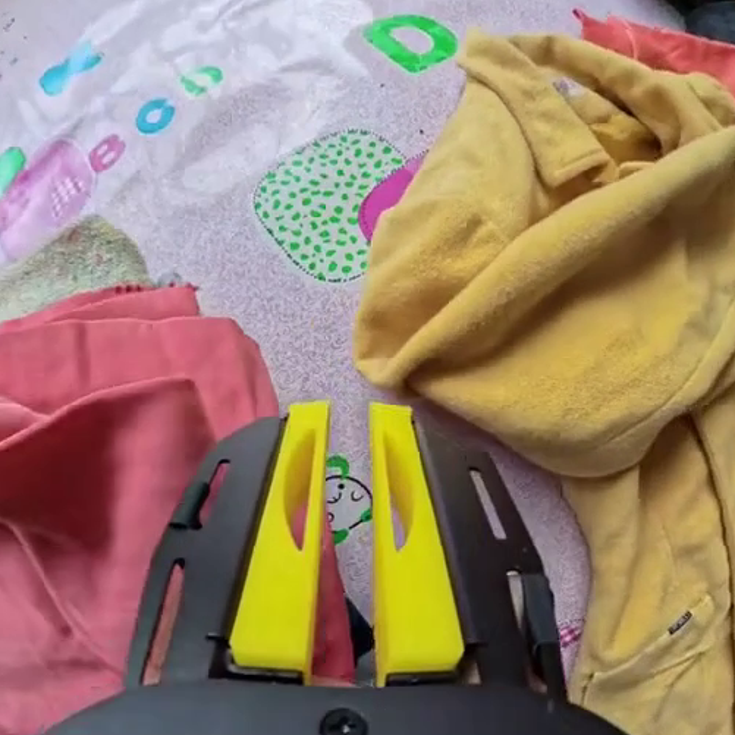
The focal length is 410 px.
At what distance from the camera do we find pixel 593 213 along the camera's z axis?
0.712ft

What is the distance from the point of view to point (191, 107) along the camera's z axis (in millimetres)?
336

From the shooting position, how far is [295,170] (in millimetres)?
328

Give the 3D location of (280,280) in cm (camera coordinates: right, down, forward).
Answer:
(-6.7, -6.9, 31.8)

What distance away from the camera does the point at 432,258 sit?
0.248m

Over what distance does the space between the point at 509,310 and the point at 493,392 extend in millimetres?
48

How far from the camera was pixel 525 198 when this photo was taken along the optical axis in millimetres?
254

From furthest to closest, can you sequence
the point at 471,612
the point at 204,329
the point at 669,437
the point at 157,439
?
1. the point at 669,437
2. the point at 204,329
3. the point at 157,439
4. the point at 471,612

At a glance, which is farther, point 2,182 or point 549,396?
point 2,182

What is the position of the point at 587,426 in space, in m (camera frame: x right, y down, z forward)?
(0.129, 0.031, 0.220)

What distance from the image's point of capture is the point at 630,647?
0.245 meters

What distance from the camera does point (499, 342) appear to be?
240 millimetres

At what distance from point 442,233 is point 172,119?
0.962 feet

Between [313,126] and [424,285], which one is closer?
[424,285]

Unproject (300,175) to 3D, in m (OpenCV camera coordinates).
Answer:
(-0.054, -0.163, 0.327)

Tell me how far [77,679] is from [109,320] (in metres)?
0.185

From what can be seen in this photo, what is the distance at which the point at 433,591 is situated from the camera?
0.226 feet

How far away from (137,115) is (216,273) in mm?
210

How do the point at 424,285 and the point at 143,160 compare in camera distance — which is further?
the point at 143,160

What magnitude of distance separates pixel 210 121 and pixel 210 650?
0.413 meters

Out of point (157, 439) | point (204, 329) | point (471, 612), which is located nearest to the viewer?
point (471, 612)

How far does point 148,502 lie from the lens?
132 mm

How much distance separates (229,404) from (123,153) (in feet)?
1.011
